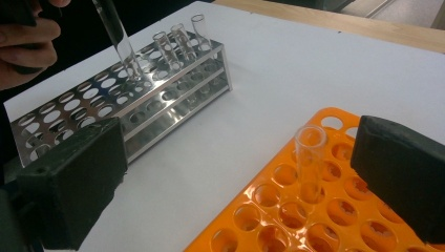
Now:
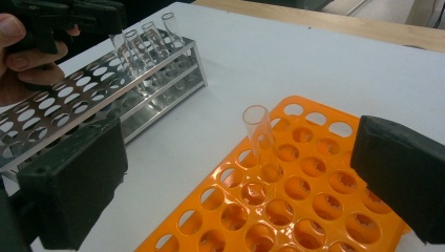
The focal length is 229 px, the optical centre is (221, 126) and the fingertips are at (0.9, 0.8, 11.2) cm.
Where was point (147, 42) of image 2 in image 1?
[174, 43]
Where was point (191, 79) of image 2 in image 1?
[216, 83]
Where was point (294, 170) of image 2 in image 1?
[337, 192]
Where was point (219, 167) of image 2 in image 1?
[254, 182]
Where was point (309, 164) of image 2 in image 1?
[352, 185]
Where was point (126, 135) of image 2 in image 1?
[148, 140]
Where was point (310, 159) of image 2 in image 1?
[353, 179]
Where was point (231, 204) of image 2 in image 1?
[268, 226]
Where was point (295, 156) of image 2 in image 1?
[334, 175]
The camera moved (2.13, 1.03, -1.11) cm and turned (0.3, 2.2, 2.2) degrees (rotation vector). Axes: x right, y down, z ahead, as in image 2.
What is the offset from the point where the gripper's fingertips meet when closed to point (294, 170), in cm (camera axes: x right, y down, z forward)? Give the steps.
Match in image 1: (337, 192)
Lens distortion: small
Without the rotation = (337, 192) rotated by (-0.3, -2.2, -2.2) degrees = (329, 188)
Parallax in x = 329 − 294 = 35 px
Pixels from centre = 329 − 221 = 108 px
Depth = (focal length × move right − pixels from centre × move ahead) ÷ parallax = (229 × 2.13 − 108 × (-1.11)) ÷ 35 = (487.77 − (-119.88)) ÷ 35 = 607.65 ÷ 35 = 17.4 cm
Right of the camera = (x − centre x) × depth ÷ focal length = (294 − 221) × 17.4 ÷ 229 = 5.5 cm
Down from the camera = (y − centre y) × depth ÷ focal length = (170 − 126) × 17.4 ÷ 229 = 3.3 cm
Offset = (right, down, depth) − fingertips = (5.5, 3.3, 17.4) − (0.9, 0.8, 11.2) = (4.6, 2.5, 6.2) cm
Is that point where the fingertips would close? no
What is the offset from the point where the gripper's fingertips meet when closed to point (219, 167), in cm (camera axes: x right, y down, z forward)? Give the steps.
Match in image 1: (254, 182)
Lens distortion: small
Without the rotation = (254, 182) rotated by (-0.3, -2.2, -2.2) degrees = (247, 182)
Parallax in x = 247 − 219 = 28 px
Pixels from centre = 247 − 221 = 26 px
Depth = (focal length × move right − pixels from centre × move ahead) ÷ parallax = (229 × 2.13 − 26 × (-1.11)) ÷ 28 = (487.77 − (-28.86)) ÷ 28 = 516.63 ÷ 28 = 18.5 cm
Right of the camera = (x − centre x) × depth ÷ focal length = (219 − 221) × 18.5 ÷ 229 = -0.2 cm
Down from the camera = (y − centre y) × depth ÷ focal length = (167 − 126) × 18.5 ÷ 229 = 3.3 cm
Offset = (right, down, depth) − fingertips = (-0.2, 3.3, 18.5) − (0.9, 0.8, 11.2) = (-1.1, 2.5, 7.3) cm
Is that point where the fingertips would close? no
